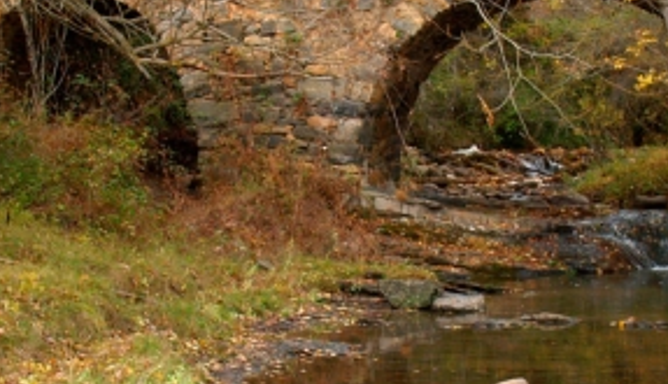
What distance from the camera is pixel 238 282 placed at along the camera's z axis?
41.1ft

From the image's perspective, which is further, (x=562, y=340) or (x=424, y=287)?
(x=424, y=287)

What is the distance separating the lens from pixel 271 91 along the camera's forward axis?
57.7ft

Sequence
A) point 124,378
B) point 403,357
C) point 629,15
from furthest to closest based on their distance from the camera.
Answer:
point 629,15 > point 403,357 > point 124,378

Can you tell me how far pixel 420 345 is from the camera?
10.4m

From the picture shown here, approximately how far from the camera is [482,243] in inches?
681

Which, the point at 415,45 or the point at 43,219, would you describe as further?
the point at 415,45

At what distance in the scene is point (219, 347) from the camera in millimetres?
9714

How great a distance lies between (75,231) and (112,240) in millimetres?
388

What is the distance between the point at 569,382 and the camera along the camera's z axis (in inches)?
348

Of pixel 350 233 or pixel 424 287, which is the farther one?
pixel 350 233

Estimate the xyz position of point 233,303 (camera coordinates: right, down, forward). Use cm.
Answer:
(-83, 92, 1130)

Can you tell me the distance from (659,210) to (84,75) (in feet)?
25.2

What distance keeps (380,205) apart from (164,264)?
619cm

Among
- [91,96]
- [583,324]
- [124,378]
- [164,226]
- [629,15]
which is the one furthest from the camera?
[629,15]

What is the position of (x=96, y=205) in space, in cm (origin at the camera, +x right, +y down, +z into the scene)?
(-238, 14, 1361)

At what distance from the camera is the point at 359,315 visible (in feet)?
39.3

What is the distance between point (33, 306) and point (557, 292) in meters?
6.83

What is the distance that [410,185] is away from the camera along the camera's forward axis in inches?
817

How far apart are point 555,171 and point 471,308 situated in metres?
13.1

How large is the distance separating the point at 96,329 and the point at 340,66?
8675 mm

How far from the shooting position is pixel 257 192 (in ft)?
51.8

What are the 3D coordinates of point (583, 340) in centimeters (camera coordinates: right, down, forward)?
(190, 114, 1067)
